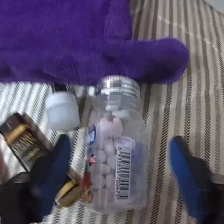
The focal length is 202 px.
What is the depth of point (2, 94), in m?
0.160
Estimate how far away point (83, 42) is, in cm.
17.5
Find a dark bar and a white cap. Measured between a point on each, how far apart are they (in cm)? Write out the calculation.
Dark bar: at (26, 137), depth ≈ 13.2 cm
White cap: at (62, 112), depth ≈ 13.0 cm
Difference across the image ≈ 3.5 cm
Depth difference = 13.2 − 13.0 = 0.2 cm
Straight-line distance = √(difference across the image² + depth difference²) = √(3.5² + 0.2²) = 3.5 cm
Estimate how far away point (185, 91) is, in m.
0.152
